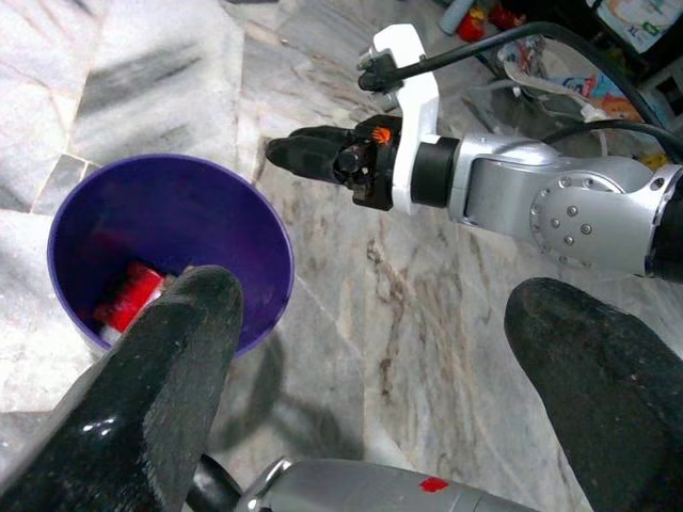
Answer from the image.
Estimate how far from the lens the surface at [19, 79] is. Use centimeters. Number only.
83.2
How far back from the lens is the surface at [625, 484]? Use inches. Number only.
2.6
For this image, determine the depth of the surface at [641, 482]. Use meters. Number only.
0.063
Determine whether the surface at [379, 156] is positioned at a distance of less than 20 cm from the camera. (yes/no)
No.
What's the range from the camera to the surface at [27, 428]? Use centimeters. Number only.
61.8
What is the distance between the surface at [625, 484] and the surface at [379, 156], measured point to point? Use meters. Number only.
0.248
